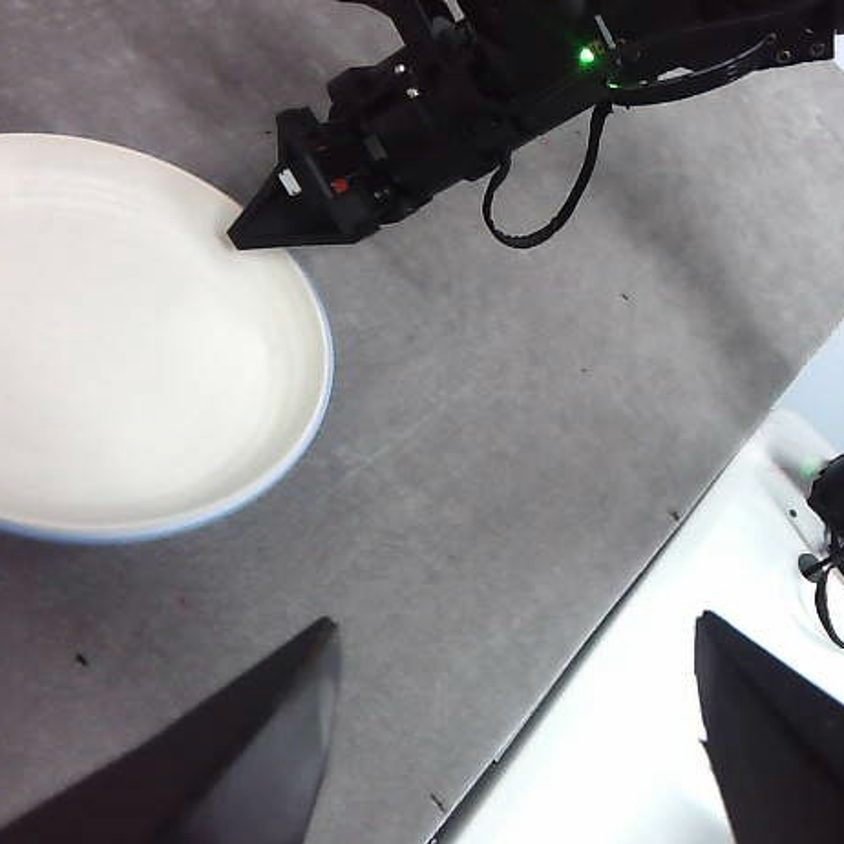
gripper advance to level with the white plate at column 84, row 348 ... 24.0 centimetres
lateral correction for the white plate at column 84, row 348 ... left
